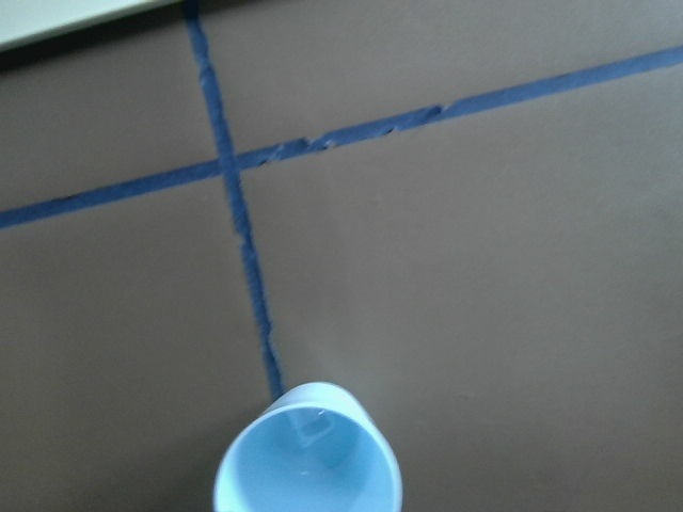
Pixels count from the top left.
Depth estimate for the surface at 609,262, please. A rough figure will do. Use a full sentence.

Along the camera's viewing axis, the surface at 609,262 is 290 mm out.

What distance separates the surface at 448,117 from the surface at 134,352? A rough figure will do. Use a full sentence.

The estimated distance from the surface at 134,352 to the surface at 448,117 is 229 mm.

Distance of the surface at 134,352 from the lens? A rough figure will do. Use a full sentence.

The distance from the camera to the surface at 134,352 is 287 mm.

